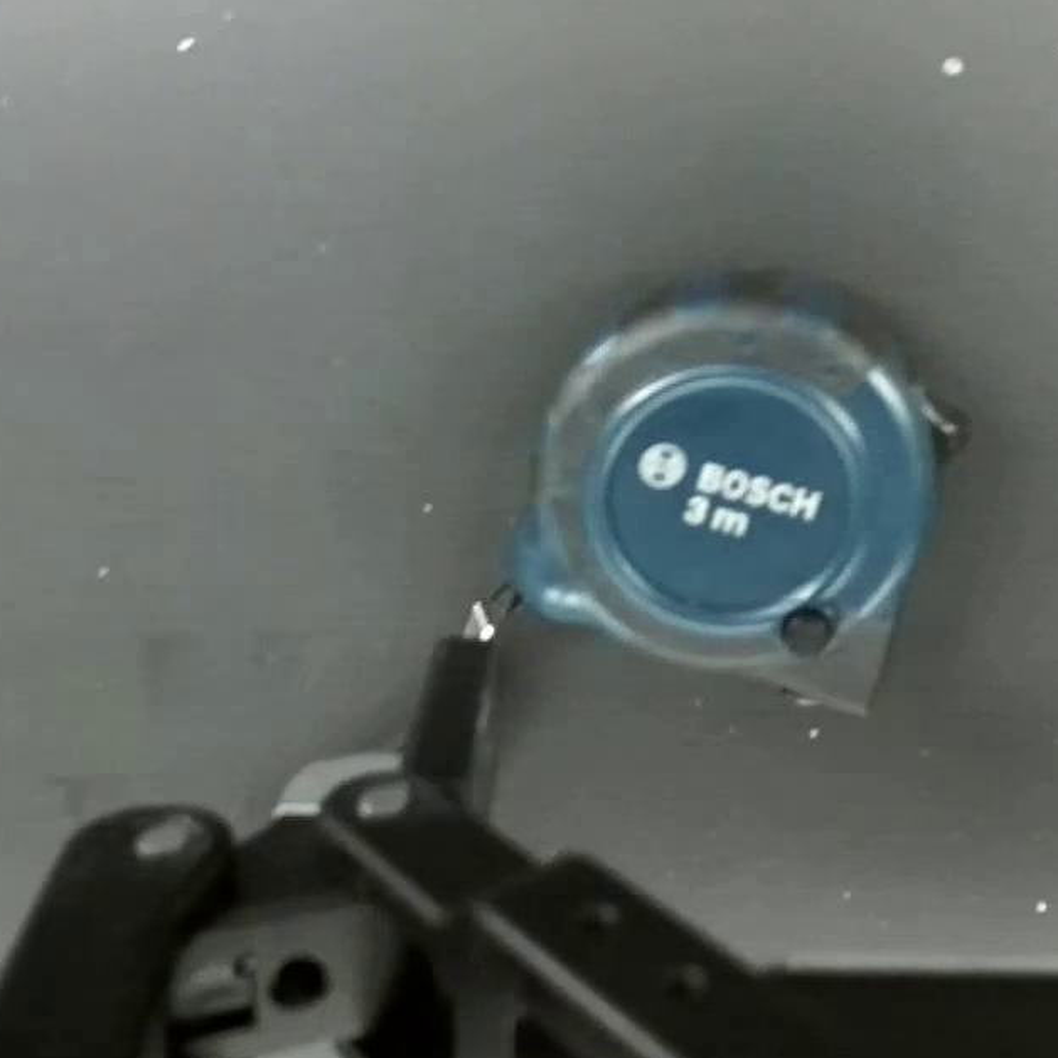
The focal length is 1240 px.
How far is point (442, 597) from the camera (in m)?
0.230
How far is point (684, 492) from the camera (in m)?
0.181
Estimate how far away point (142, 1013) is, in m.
0.087
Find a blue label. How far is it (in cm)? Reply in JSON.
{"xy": [725, 491], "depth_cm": 18.1}
